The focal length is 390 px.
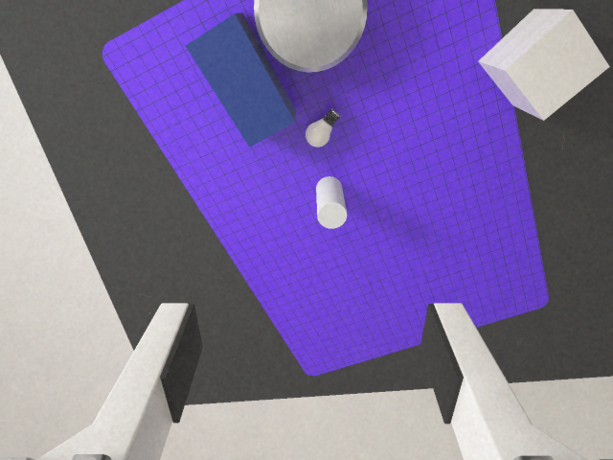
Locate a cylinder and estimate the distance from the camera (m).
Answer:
[330, 203], 0.343 m

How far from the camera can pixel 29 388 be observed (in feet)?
5.480

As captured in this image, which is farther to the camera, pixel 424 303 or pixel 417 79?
pixel 424 303

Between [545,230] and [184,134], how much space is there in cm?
38.8

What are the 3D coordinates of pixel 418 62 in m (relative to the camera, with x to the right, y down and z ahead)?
(0.097, -0.145, 0.342)

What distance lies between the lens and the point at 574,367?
53.0 cm

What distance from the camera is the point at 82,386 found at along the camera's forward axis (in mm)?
1663

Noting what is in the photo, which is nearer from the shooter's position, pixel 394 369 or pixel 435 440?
pixel 394 369

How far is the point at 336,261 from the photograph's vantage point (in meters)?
0.445

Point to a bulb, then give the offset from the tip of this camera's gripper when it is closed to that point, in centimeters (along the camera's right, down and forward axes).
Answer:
(322,128), offset (1.3, -11.8, 23.7)

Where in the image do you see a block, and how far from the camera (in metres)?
(243,79), 0.310 metres

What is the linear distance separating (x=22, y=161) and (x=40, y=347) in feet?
2.593

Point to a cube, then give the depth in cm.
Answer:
(544,61), 29.1 cm

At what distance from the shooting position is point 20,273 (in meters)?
1.374

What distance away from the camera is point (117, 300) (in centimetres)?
47.6

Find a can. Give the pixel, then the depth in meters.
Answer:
(310, 31), 0.299 meters

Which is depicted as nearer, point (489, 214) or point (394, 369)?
point (489, 214)

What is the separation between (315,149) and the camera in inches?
15.01

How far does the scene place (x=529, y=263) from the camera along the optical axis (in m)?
0.445

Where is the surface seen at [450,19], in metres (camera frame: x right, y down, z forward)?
(0.119, -0.174, 0.326)

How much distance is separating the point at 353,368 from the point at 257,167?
308 millimetres

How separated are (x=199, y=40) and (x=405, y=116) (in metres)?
0.189
